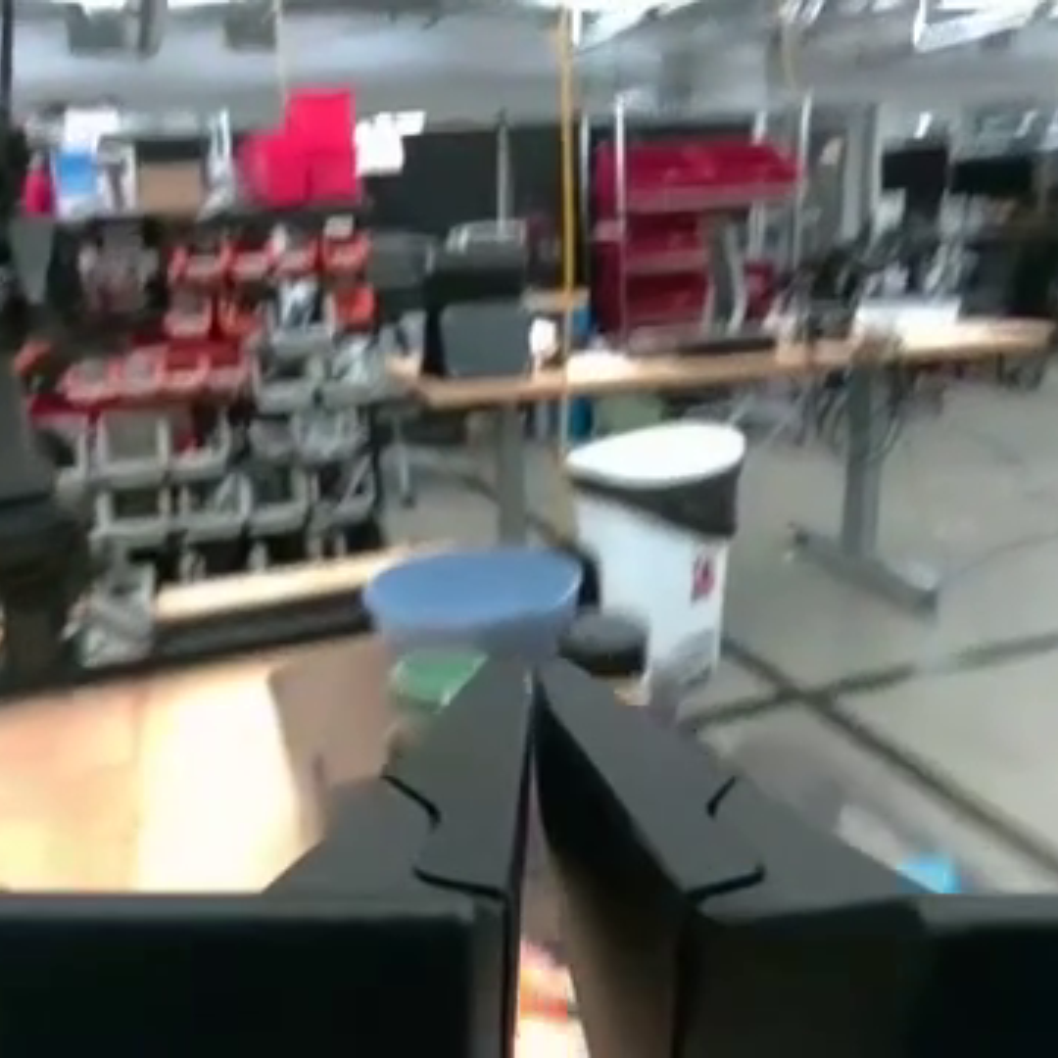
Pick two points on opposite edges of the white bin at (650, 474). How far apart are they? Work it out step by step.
Real size: about 35.0 cm
Edge pixels: (580, 543), (723, 558)
Size in pixels = sqrt((723 - 580)^2 + (558 - 543)^2) = 144 px
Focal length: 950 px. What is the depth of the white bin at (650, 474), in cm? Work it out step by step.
Distance from the camera = focal length * real size / size in pixels = 950 * 35.0 / 144 = 230.9 cm
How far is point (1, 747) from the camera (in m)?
0.634
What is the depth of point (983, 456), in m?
4.102
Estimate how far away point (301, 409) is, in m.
2.314
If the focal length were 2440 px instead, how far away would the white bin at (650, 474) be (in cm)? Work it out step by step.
Distance from the camera = focal length * real size / size in pixels = 2440 * 35.0 / 144 = 593.1 cm
